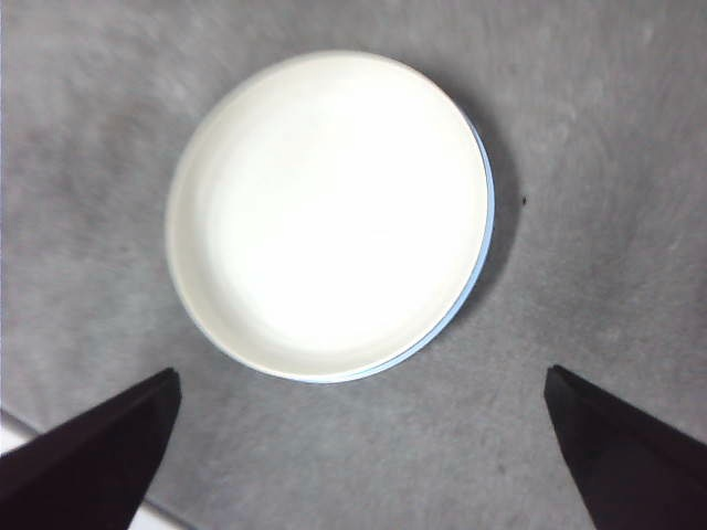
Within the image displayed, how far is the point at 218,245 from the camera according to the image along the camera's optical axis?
0.348m

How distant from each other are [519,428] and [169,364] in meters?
0.237

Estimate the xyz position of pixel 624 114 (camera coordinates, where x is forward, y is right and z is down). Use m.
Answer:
(0.280, 0.146, -0.083)

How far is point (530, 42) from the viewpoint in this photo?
308mm

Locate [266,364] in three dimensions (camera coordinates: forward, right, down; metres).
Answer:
(0.300, -0.058, 0.061)

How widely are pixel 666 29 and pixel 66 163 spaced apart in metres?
0.454

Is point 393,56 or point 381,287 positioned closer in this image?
point 381,287

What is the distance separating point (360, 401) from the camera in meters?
0.300

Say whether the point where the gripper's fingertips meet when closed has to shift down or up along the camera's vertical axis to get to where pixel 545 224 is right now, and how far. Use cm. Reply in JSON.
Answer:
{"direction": "up", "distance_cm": 5.2}

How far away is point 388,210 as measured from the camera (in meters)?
0.315

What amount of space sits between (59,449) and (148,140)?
0.364 meters

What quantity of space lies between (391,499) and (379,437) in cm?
3.3

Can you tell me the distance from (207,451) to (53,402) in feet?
0.478

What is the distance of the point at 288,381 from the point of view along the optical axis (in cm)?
32.0

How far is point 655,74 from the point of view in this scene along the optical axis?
0.912 feet

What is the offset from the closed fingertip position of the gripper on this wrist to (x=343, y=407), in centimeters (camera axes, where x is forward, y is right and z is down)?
(18.0, -1.3, 5.8)

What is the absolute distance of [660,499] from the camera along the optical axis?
0.082 metres

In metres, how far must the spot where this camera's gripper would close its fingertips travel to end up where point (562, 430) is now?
0.046

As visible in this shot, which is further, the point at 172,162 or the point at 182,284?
the point at 172,162

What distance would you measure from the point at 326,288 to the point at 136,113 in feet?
0.775

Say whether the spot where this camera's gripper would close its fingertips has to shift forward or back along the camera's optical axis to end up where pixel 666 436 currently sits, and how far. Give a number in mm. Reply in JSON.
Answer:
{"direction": "back", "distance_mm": 37}

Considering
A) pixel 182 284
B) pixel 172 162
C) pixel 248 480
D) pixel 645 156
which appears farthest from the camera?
pixel 172 162

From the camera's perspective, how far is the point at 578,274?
0.271 meters

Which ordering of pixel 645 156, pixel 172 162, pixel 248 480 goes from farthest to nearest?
pixel 172 162 → pixel 248 480 → pixel 645 156

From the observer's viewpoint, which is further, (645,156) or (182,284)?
(182,284)

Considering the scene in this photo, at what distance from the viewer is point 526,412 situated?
26.6 cm

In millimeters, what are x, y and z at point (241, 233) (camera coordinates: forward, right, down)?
(344, -84, -21)
